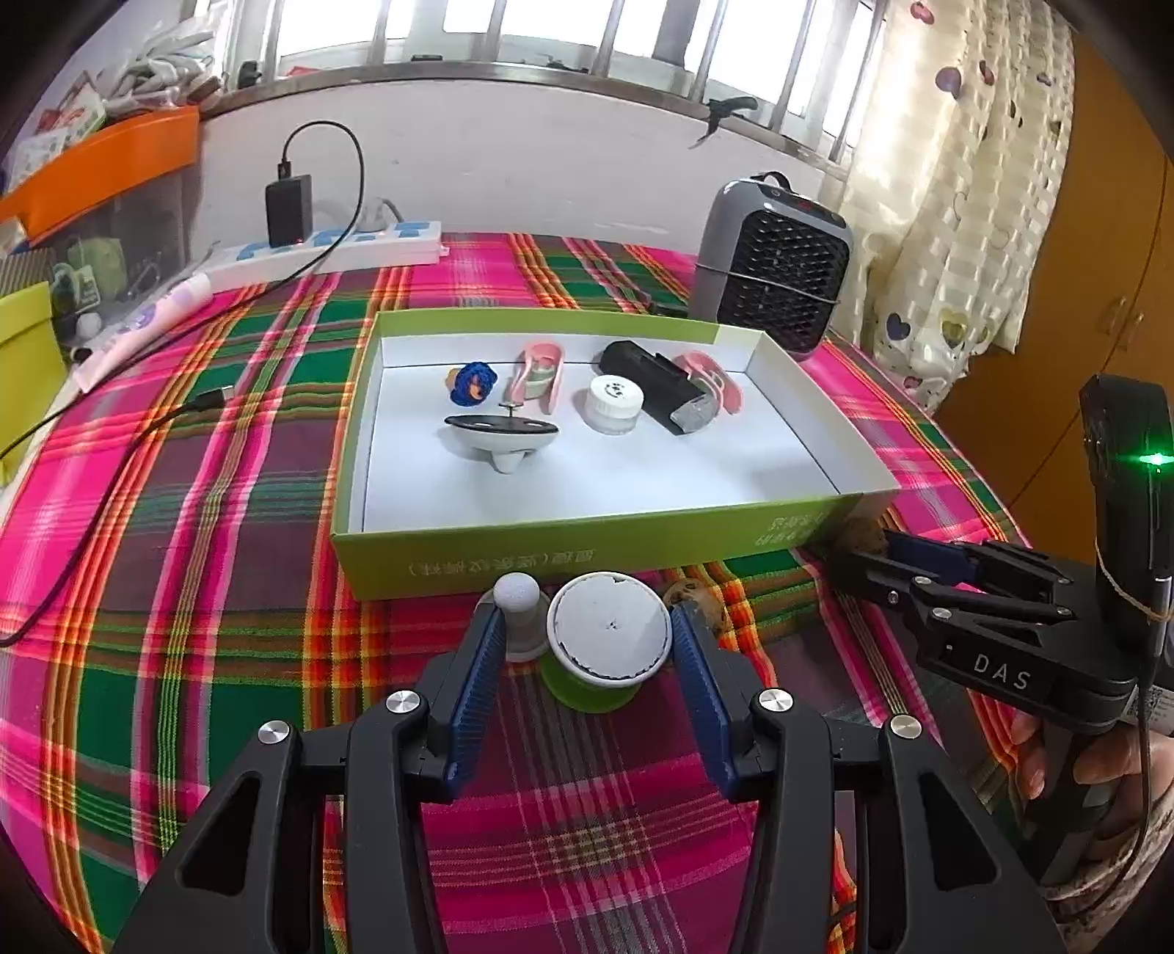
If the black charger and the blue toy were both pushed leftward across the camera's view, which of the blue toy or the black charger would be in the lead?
The black charger.
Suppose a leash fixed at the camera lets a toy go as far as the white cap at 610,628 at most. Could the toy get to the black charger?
No.
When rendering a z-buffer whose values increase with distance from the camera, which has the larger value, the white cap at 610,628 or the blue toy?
The blue toy.
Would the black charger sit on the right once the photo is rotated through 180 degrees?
Yes.
